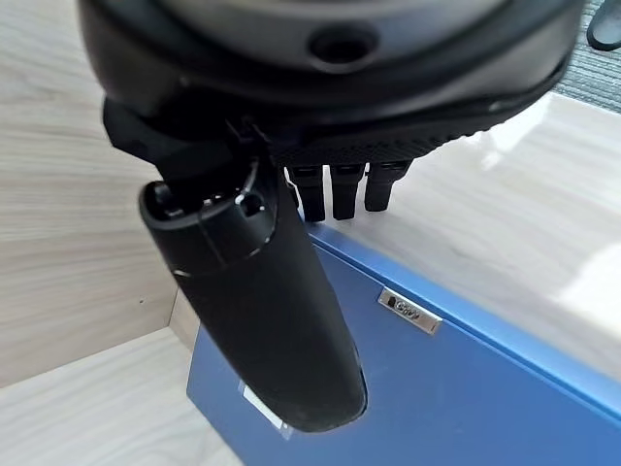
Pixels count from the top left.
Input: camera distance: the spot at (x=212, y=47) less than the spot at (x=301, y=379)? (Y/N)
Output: Y
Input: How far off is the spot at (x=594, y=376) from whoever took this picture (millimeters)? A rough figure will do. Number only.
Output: 102
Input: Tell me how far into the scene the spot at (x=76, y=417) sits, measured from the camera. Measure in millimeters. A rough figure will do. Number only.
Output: 266
